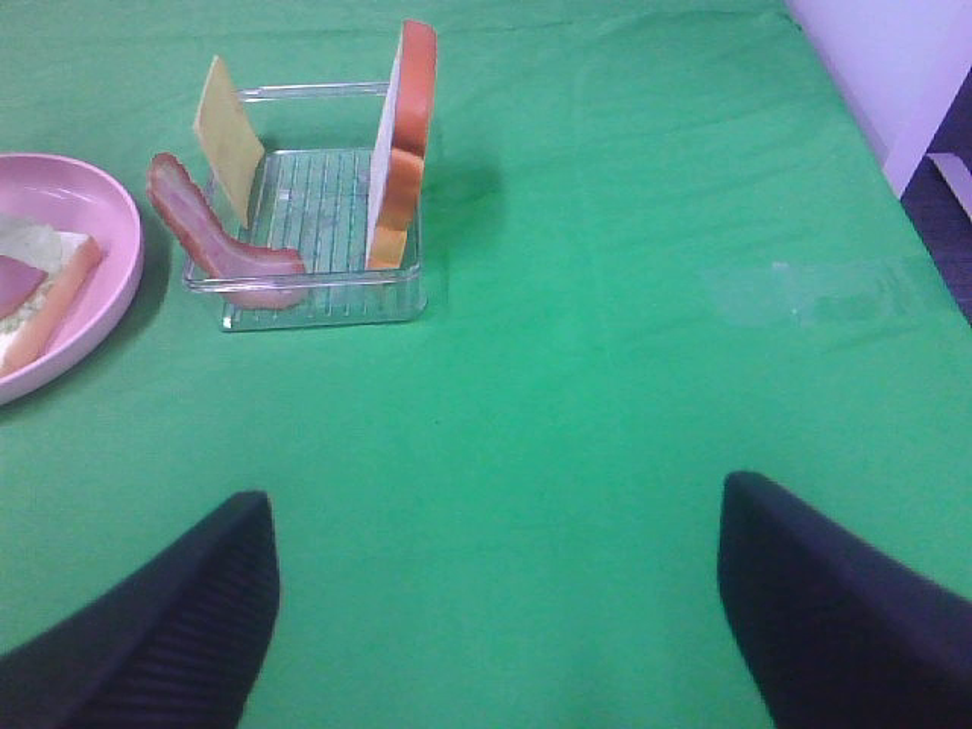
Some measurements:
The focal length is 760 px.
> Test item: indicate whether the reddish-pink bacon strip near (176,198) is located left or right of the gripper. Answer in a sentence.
Horizontally, the reddish-pink bacon strip near (176,198) is offset from the gripper to the left.
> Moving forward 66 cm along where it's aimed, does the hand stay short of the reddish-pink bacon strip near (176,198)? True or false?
false
